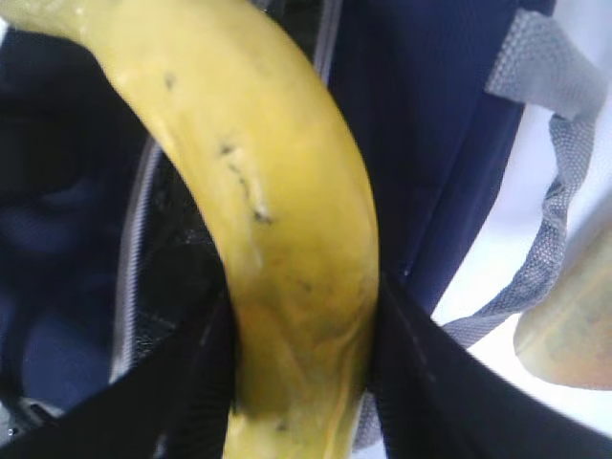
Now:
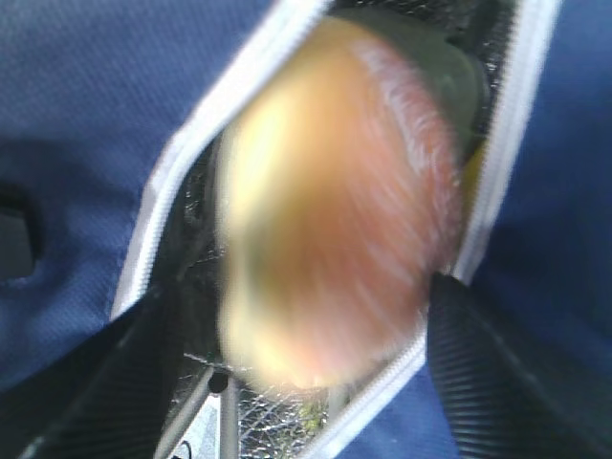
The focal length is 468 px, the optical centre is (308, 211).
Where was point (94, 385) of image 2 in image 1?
on the gripper
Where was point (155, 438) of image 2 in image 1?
on the gripper
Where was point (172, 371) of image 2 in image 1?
on the gripper
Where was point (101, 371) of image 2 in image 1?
on the gripper
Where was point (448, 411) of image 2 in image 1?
on the gripper
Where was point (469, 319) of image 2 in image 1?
on the gripper
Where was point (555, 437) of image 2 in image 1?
on the gripper
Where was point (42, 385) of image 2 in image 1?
on the gripper
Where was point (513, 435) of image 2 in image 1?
on the gripper
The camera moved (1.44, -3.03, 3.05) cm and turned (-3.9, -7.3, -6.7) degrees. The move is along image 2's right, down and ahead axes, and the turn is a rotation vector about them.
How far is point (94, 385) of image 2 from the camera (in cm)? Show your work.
In image 1: it moves with the camera, so can't triangulate
Depth by eye ≈ 7.4 cm
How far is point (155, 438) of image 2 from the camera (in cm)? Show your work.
In image 1: it moves with the camera, so can't triangulate
Depth by eye ≈ 10.1 cm
